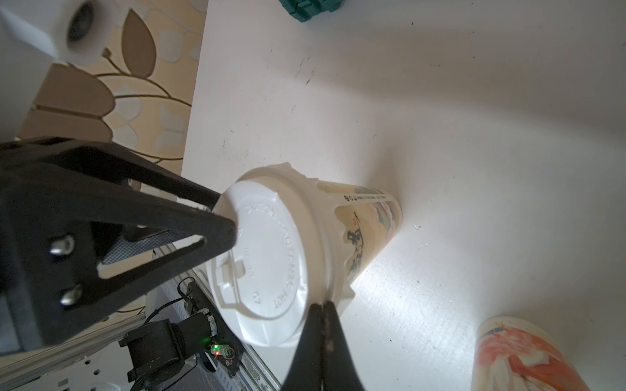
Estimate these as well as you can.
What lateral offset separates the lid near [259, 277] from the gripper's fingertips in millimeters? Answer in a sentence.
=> That's 33 mm to the left.
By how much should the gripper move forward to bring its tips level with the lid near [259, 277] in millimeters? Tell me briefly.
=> About 25 mm, forward only.
